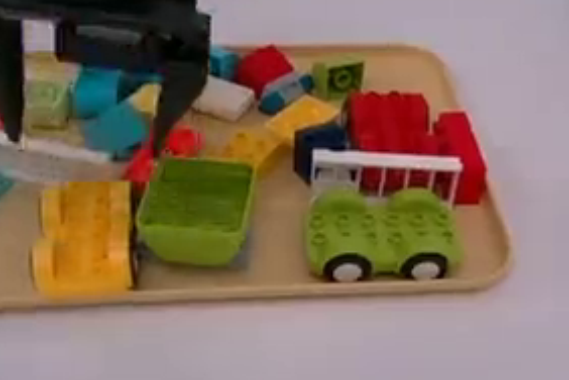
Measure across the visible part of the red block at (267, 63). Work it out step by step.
Actual size ≈ 4.1 cm
Edges: (241, 84), (283, 52)
Size in pixels = √((283 - 241)² + (84 - 52)²) = 53 px
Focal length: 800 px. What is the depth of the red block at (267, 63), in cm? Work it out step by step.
Depth = focal length × actual size / size in pixels = 800 × 4.1 / 53 = 61.9 cm
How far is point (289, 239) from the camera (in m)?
0.520
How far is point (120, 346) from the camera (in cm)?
45.9
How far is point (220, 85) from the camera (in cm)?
61.1
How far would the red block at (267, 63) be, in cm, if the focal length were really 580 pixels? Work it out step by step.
Depth = focal length × actual size / size in pixels = 580 × 4.1 / 53 = 44.9 cm
